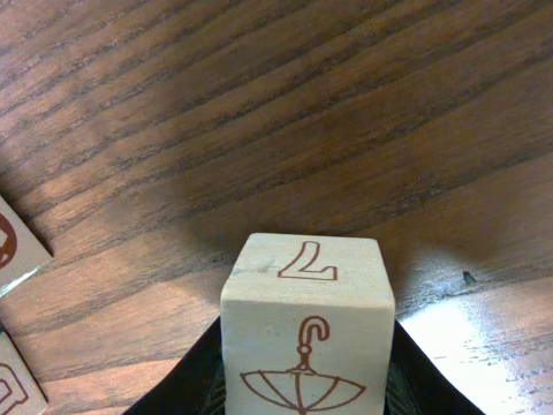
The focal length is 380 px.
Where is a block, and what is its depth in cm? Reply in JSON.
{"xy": [307, 294], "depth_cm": 7.0}
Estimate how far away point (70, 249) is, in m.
0.11
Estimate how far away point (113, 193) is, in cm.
9.8
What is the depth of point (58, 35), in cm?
8.8
